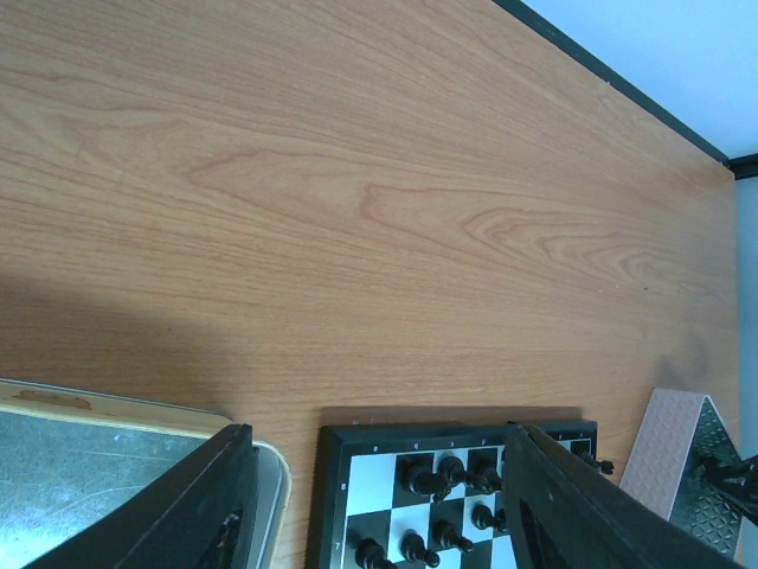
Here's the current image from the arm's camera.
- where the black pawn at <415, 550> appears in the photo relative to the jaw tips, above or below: below
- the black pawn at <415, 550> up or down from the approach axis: down
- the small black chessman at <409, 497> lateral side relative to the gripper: right
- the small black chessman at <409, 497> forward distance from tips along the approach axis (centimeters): 13.3
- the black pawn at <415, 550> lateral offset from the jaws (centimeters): right by 2.1
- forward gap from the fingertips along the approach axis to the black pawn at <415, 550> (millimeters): 113
